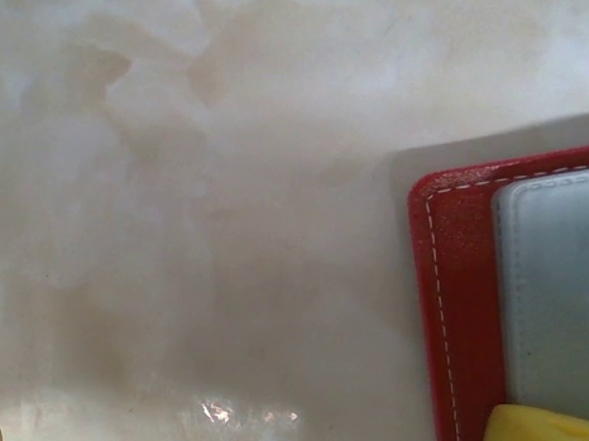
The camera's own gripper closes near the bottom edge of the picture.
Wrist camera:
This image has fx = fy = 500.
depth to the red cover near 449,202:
4 inches
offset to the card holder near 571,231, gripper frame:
2 inches to the right / 1 inch up / 0 inches forward
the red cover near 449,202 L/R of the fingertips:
right
